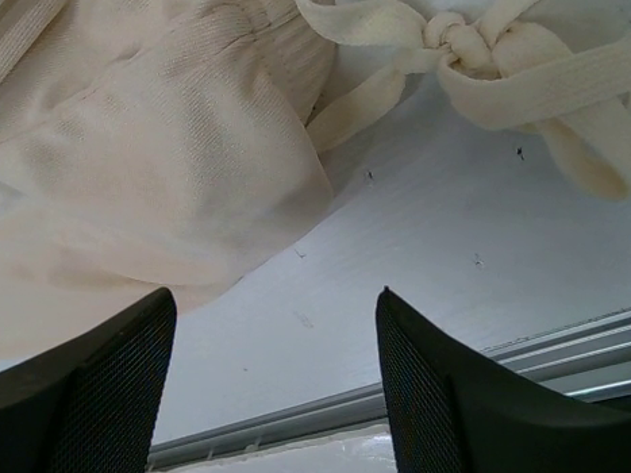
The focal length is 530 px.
Point <516, 137> sits 0.170 metres from the camera.
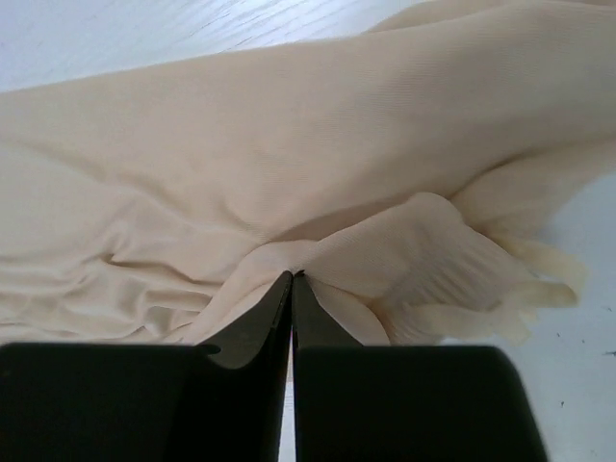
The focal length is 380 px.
Point <51, 370> sits 0.032 metres from the camera.
